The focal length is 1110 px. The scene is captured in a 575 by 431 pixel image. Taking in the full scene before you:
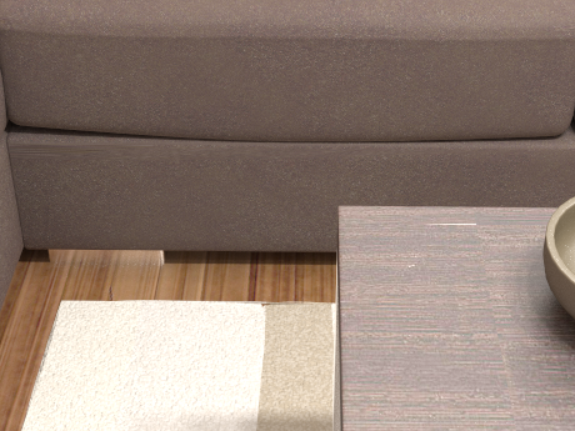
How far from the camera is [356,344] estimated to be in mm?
1157

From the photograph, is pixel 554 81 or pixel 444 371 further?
pixel 554 81

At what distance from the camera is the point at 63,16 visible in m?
1.81

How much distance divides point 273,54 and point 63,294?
0.62 meters

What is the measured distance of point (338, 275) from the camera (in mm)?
1304

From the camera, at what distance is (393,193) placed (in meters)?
2.00

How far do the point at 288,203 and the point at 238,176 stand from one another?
106 mm

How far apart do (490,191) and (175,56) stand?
0.61 m

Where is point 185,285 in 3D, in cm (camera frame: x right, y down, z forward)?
(-19, 13, 210)

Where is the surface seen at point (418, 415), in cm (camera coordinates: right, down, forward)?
(13, 19, 108)

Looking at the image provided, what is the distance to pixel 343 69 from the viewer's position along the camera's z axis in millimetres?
1835

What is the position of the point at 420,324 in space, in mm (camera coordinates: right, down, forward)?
(141, 115, 1180)

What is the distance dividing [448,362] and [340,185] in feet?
2.89

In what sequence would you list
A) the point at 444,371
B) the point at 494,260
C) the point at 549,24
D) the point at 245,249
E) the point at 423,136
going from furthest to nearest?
the point at 245,249
the point at 423,136
the point at 549,24
the point at 494,260
the point at 444,371

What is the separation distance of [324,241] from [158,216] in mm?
310

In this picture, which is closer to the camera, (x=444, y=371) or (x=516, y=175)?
(x=444, y=371)

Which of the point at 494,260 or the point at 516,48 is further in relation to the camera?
the point at 516,48

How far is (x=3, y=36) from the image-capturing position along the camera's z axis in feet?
5.99

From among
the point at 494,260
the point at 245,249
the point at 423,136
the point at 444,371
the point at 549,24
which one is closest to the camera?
the point at 444,371

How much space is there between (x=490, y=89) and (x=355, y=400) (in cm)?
90

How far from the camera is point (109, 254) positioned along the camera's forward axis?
84.1 inches

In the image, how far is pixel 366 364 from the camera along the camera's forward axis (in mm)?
1133

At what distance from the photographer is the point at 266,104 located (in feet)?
6.17
